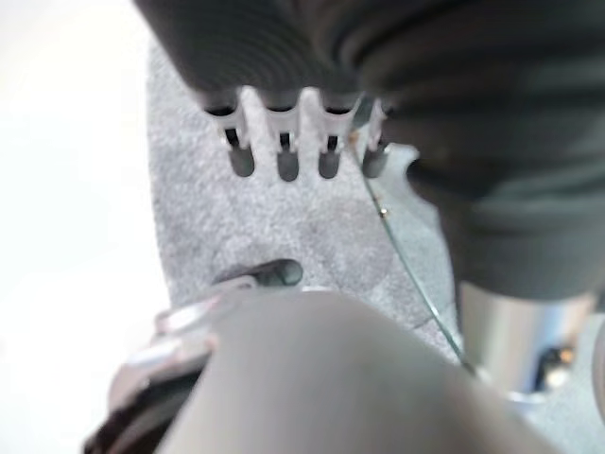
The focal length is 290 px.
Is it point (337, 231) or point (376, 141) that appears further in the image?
point (337, 231)

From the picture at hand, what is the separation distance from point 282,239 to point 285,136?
0.527m

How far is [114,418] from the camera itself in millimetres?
119

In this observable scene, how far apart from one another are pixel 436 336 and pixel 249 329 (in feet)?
2.112

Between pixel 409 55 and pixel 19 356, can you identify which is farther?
pixel 19 356

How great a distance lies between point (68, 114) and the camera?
0.665 meters

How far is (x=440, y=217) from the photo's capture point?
0.204 ft

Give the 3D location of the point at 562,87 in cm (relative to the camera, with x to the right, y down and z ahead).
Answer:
(3.1, -1.9, 3.6)

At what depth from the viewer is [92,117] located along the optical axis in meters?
0.668

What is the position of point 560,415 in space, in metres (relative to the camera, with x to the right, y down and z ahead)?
(0.577, 0.405, 0.660)

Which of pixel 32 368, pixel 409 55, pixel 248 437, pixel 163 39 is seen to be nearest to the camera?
pixel 409 55

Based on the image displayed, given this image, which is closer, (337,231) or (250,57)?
(250,57)

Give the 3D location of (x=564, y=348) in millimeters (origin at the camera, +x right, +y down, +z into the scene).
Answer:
(78, 33, 88)

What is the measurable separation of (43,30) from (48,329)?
2.274 ft

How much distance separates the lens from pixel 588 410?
0.668m

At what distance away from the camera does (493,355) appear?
94mm

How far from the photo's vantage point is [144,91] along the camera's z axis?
0.680 meters

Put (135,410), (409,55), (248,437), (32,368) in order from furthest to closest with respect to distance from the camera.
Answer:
(32,368), (135,410), (248,437), (409,55)

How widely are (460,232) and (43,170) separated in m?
0.874

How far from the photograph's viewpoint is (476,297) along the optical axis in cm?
8.2

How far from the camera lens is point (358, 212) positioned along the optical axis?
69.4 centimetres

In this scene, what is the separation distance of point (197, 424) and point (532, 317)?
4.63 inches

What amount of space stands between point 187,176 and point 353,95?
2.118ft
